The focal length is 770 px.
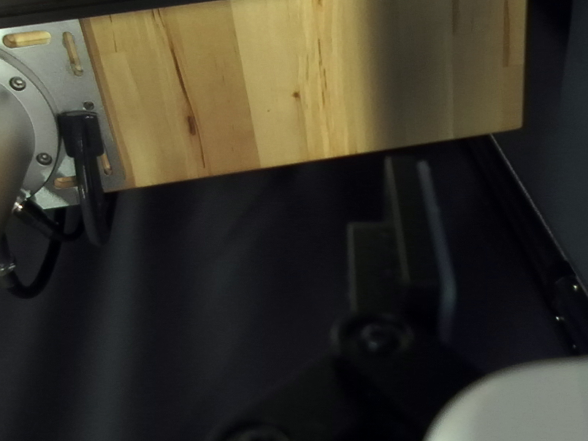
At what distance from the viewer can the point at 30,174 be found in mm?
526

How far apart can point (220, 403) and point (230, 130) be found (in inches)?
9.98

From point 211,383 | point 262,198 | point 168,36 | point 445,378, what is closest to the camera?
point 445,378

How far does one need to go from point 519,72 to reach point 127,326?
426 mm

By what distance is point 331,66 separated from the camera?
50.9 cm

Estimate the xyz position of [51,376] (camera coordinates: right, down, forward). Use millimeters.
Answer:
(-215, 138, 704)

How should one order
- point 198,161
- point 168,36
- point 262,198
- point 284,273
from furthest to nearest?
point 262,198 > point 284,273 > point 198,161 > point 168,36

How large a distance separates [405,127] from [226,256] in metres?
0.30

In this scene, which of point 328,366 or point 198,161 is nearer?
point 328,366

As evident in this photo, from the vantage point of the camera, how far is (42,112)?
0.50 metres

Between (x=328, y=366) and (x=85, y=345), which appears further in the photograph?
(x=85, y=345)

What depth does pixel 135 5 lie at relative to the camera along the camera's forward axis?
0.47m

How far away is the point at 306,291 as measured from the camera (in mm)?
736

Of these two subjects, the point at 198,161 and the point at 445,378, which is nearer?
the point at 445,378

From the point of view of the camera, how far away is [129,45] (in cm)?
49.1

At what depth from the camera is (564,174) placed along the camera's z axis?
0.65m

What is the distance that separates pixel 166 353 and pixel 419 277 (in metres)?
0.62

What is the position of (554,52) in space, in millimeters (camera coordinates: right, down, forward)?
(212, -137, 620)

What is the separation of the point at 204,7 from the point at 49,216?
0.620 feet

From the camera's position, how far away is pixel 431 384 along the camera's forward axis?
0.09 m

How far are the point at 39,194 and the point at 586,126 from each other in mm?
410

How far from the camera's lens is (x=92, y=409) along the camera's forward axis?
67.5 cm

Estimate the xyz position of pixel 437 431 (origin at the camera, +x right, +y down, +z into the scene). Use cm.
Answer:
(1.4, 2.1, 7.6)
